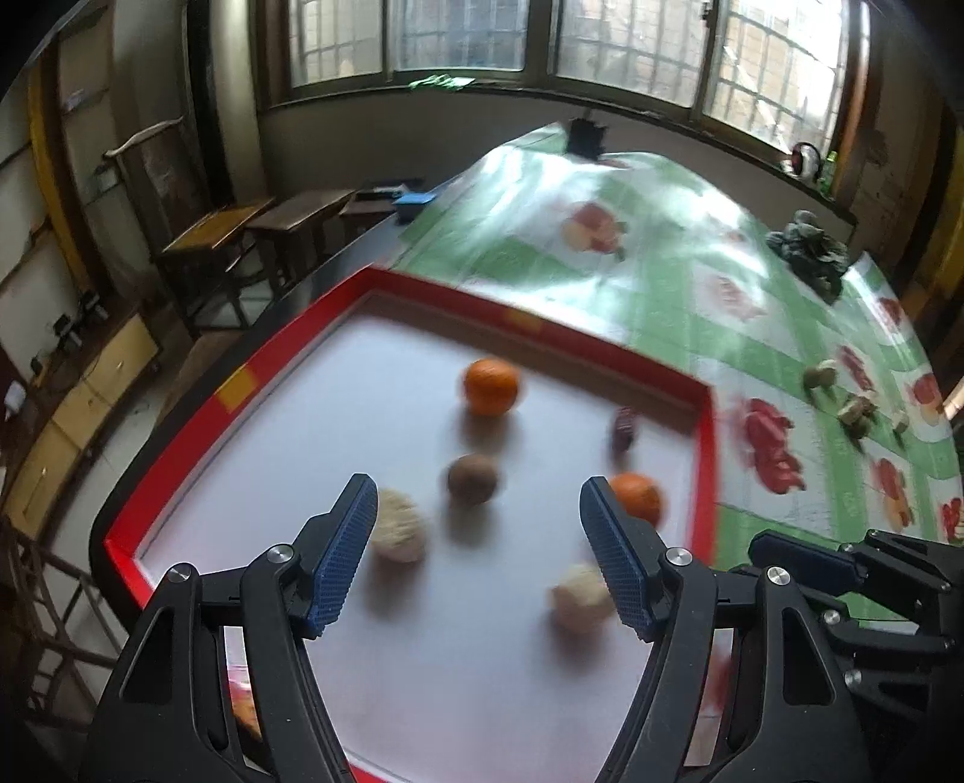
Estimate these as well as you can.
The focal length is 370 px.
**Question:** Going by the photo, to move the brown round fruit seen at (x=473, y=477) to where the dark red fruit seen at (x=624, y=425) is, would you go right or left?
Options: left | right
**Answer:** right

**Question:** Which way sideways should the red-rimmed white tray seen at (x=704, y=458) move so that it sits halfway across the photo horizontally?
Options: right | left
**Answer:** left

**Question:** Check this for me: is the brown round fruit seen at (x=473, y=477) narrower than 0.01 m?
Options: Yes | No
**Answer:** No

